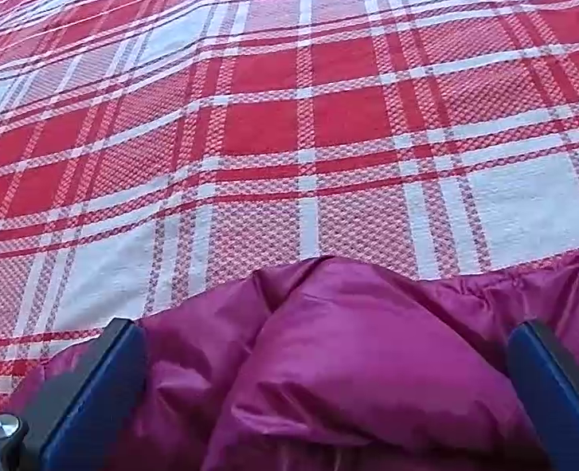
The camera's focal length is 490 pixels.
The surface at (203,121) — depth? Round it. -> Roughly 22 cm.
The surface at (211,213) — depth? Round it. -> Roughly 19 cm.
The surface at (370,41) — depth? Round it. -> Roughly 24 cm.
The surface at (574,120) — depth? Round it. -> Roughly 18 cm.
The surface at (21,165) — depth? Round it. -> Roughly 25 cm.
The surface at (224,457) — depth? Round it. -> Roughly 10 cm.
